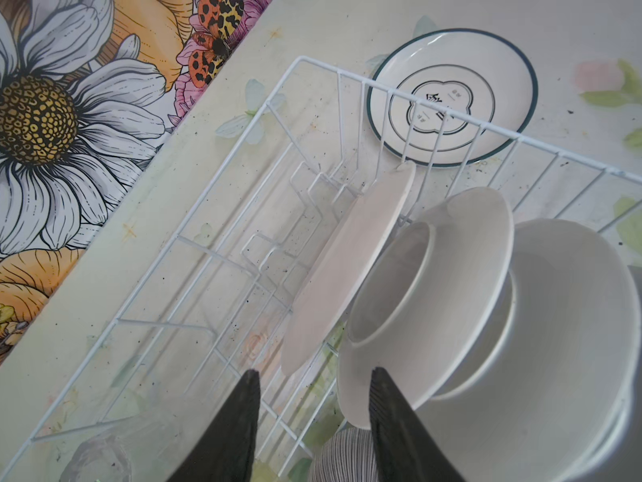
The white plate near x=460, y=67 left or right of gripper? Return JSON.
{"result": "right"}
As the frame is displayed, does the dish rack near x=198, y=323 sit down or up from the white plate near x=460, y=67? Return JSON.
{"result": "down"}
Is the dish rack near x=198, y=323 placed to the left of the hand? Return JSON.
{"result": true}
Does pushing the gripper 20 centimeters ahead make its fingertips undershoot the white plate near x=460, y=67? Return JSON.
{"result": true}
